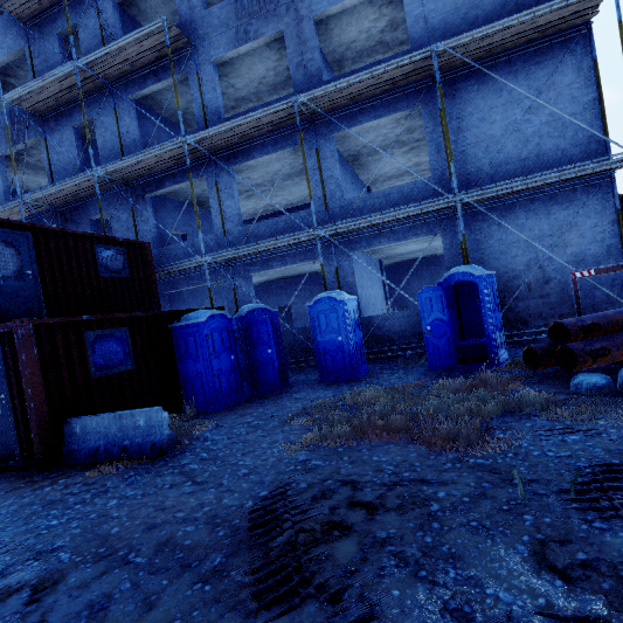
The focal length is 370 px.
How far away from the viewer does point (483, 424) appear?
199 inches

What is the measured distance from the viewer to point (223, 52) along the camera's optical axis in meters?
13.9

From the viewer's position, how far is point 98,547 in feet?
12.0

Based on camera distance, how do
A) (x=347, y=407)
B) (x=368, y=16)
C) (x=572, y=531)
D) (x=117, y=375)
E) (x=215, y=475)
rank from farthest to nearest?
(x=368, y=16)
(x=117, y=375)
(x=347, y=407)
(x=215, y=475)
(x=572, y=531)

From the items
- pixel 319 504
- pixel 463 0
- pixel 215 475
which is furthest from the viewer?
pixel 463 0

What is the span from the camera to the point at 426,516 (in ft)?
10.4

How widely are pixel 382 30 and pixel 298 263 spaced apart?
31.9 feet

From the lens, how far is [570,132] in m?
10.3

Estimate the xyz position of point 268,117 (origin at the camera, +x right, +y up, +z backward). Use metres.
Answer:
(-1.37, 6.19, -12.15)

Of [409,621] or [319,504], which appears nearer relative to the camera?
[409,621]

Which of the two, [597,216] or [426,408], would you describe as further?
[597,216]

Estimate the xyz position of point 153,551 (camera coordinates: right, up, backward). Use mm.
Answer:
(-1457, -2225, -3481)

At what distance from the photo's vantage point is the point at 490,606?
2232mm

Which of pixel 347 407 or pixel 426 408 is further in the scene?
pixel 347 407

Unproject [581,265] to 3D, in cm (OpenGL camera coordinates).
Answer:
(763, 128, -1031)

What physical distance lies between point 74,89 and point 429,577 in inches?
778

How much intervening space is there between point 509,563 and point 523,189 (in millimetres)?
10217

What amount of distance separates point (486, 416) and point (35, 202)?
18524mm

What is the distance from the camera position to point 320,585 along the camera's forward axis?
259 cm

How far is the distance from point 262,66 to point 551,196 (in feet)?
40.0

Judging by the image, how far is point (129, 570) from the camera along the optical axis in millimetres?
3262

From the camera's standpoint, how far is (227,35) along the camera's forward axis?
544 inches

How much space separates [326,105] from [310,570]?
12.5 m
